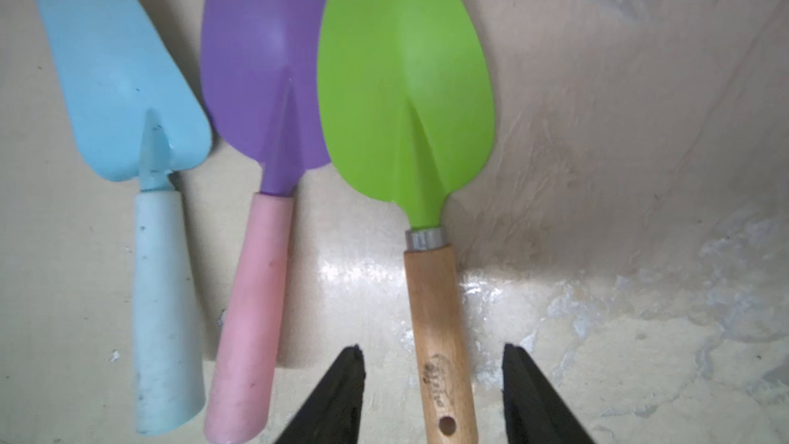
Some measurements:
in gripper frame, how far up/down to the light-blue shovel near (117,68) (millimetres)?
up: 70
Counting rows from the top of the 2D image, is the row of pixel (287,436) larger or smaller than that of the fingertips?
larger
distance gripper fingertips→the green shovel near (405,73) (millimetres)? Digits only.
105
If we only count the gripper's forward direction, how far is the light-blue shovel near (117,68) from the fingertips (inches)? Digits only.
3.6
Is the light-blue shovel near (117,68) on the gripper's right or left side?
left
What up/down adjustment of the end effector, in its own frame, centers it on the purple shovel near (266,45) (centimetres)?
up: 7.9
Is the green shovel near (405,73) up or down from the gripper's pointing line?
up
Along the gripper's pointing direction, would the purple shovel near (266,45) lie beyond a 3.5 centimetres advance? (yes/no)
yes
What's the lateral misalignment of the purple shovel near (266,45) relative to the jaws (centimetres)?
left: 7.4
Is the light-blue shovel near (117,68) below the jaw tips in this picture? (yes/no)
no
